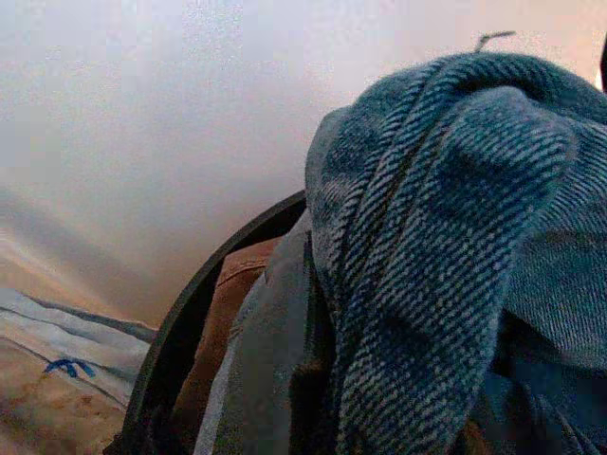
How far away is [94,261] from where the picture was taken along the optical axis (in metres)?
0.39

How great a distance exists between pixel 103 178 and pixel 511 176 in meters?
0.36

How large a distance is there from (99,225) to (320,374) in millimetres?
373

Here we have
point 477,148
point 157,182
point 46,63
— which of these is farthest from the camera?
point 157,182

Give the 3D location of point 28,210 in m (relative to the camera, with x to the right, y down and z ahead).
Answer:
(-0.253, -0.014, 0.350)

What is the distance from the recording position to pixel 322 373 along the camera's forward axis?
61 millimetres

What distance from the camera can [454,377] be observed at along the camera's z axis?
5.5 centimetres

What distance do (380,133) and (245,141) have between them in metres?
0.29

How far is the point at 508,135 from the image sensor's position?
0.06 m

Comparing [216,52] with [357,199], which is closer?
[357,199]

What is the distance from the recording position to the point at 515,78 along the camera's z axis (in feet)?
0.21

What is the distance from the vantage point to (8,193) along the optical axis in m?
0.34

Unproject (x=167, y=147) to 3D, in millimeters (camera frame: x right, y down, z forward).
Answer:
(-120, -68, 332)

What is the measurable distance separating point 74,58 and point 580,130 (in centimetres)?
31.8

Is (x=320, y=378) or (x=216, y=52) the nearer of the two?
(x=320, y=378)

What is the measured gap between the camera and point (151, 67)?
0.950 feet

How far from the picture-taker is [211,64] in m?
0.29

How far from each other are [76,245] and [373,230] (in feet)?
1.30

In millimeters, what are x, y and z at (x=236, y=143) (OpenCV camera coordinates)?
(-61, -72, 339)

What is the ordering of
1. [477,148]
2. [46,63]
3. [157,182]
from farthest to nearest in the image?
[157,182]
[46,63]
[477,148]

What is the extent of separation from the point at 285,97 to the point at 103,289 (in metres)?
0.28

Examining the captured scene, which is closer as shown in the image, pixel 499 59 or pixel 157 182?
pixel 499 59

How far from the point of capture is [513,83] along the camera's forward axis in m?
0.07
